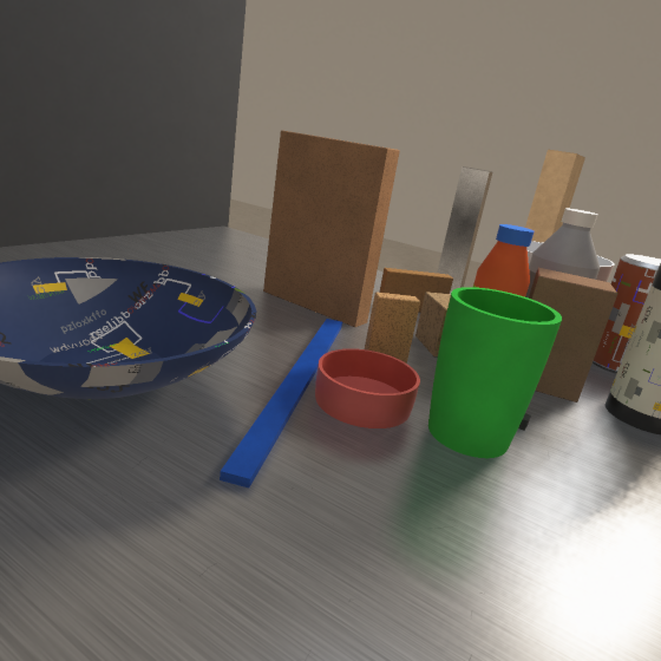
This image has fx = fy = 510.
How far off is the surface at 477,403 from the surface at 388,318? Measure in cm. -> Roughly 13 cm.
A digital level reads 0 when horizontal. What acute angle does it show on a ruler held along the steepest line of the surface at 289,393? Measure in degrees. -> Roughly 0°.
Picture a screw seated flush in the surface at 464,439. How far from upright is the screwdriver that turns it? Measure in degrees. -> Roughly 83°.
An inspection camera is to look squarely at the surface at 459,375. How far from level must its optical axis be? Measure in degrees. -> Roughly 4°.
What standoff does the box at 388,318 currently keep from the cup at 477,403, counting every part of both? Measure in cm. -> Roughly 6 cm.
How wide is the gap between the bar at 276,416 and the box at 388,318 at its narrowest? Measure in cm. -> Roughly 4 cm.
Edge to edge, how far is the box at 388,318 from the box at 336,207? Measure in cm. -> Roughly 10 cm.
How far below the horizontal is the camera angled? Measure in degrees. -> Roughly 21°.
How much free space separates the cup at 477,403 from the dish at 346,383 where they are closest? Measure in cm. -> Roughly 1 cm.
